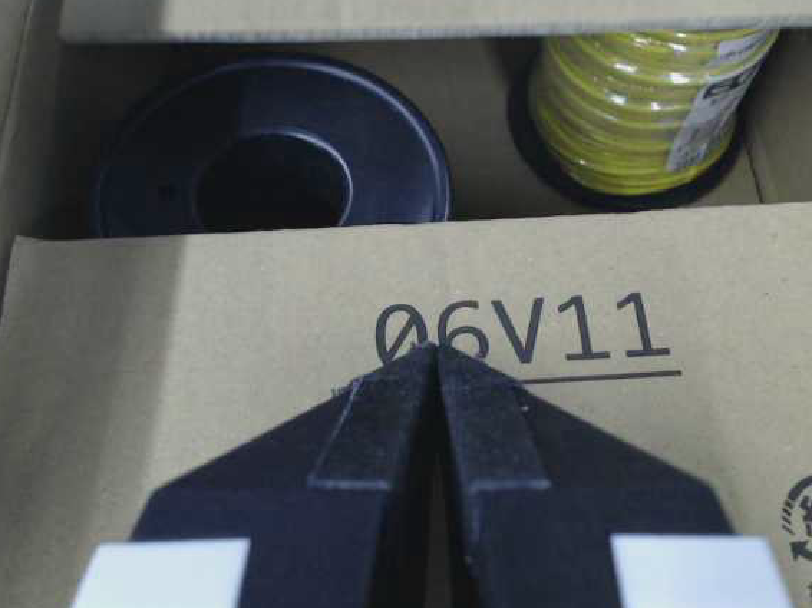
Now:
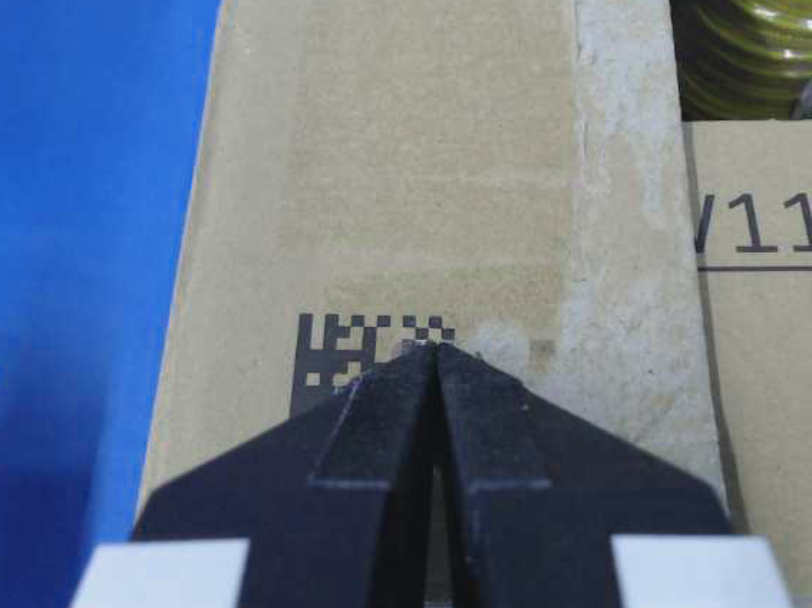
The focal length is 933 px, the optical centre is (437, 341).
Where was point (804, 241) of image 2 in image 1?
[637, 345]
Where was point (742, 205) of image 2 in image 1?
[572, 309]
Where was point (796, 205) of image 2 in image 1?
[630, 306]
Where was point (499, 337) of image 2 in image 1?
hidden
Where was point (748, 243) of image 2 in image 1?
[578, 349]
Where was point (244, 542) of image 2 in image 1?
on the gripper
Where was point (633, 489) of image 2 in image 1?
on the gripper
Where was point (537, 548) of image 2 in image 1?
on the gripper
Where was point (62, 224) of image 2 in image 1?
out of view
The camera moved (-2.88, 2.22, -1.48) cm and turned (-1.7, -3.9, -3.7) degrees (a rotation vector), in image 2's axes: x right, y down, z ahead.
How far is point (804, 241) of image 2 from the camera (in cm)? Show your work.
Same point in image 1: (637, 345)
Lens distortion: small
Corrected for the turn = (637, 345) rotated by (1.7, 3.9, 3.7) degrees = (705, 332)
Parallax in x = 705 − 804 = -99 px
Pixels from centre = 705 − 437 = 268 px
Depth = (focal length × move right − pixels from centre × move ahead) ÷ parallax = (933 × (-2.88) − 268 × (-1.48)) ÷ (-99) = (-2687.04 − (-396.64)) ÷ (-99) = -2290.4 ÷ (-99) = 23.1 cm
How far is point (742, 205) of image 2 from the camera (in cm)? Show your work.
Same point in image 1: (572, 309)
Lens distortion: small
Corrected for the turn = (572, 309) rotated by (1.7, 3.9, 3.7) degrees = (640, 292)
Parallax in x = 640 − 742 = -102 px
Pixels from centre = 640 − 437 = 203 px
Depth = (focal length × move right − pixels from centre × move ahead) ÷ parallax = (933 × (-2.88) − 203 × (-1.48)) ÷ (-102) = (-2687.04 − (-300.44)) ÷ (-102) = -2386.6 ÷ (-102) = 23.4 cm
